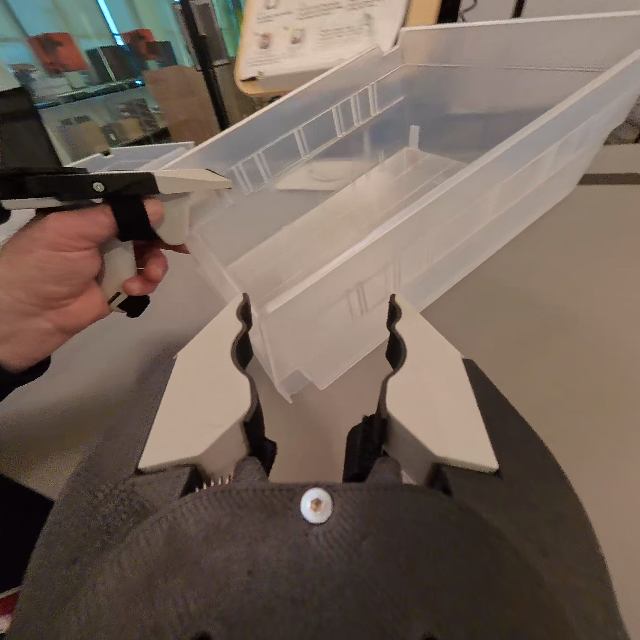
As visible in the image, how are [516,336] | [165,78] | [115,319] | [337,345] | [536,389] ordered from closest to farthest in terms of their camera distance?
[337,345] → [536,389] → [516,336] → [115,319] → [165,78]

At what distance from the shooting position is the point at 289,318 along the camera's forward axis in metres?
0.129

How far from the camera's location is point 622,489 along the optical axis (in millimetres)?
158

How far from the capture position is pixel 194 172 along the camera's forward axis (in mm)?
225

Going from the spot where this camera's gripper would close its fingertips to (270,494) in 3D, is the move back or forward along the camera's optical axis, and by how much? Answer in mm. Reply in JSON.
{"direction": "back", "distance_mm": 102}

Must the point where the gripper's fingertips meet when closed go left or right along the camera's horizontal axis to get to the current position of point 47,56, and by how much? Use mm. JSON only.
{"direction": "left", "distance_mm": 3690}

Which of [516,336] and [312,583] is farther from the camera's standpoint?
[516,336]

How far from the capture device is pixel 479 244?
0.197 meters

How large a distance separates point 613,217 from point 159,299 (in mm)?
597

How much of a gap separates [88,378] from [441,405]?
13.02 inches

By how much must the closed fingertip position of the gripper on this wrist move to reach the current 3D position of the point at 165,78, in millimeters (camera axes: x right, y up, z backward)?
(-1558, 2428, -2560)

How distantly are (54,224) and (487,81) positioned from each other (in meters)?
0.351

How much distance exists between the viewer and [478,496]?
0.054 m

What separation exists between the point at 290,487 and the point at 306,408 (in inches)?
6.74

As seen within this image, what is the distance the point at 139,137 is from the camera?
454.7 cm

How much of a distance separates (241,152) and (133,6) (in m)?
6.783

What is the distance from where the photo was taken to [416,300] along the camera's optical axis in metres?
0.193

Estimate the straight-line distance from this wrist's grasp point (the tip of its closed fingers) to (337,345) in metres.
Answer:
0.038

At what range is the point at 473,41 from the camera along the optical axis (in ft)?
0.720

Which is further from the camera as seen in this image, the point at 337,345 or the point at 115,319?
the point at 115,319

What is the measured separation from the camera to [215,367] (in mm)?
85

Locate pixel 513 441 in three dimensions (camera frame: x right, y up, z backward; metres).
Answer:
(0.047, -0.029, -0.065)

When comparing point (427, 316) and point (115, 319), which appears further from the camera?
point (115, 319)

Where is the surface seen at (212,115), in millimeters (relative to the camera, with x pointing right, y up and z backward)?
(-1180, 2252, -2957)

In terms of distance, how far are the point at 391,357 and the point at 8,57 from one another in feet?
20.057

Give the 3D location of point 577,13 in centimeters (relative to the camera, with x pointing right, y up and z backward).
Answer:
(253.8, 302.5, -264.7)

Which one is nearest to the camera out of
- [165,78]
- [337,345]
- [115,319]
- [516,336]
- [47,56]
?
[337,345]
